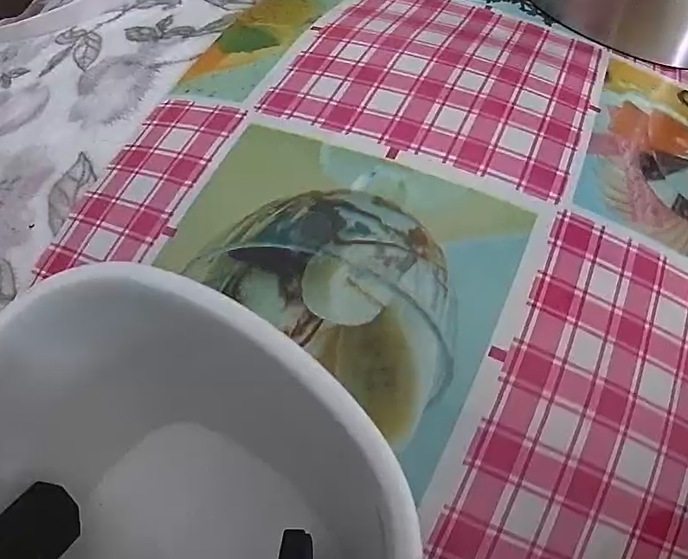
> camera-to-spot at [575, 21] minus camera-to-spot at [555, 523]? Use a full sentence.
From the viewpoint, the spot at [575, 21] is farther than the spot at [555, 523] by approximately 0.111 meters.
> Is distance camera to the spot at [83, 238] smaller than 0.1 meters?
No
> Could you estimate how far the spot at [103, 157] is from the camera? Use a full sentence.
Seen from the camera, the spot at [103, 157] lies at a depth of 0.211 meters.
> What's the straight distance from the spot at [83, 238] over to the spot at [103, 157]? Use a full sentence.
The straight-line distance between the spot at [83, 238] and the spot at [103, 157] is 0.044 meters.
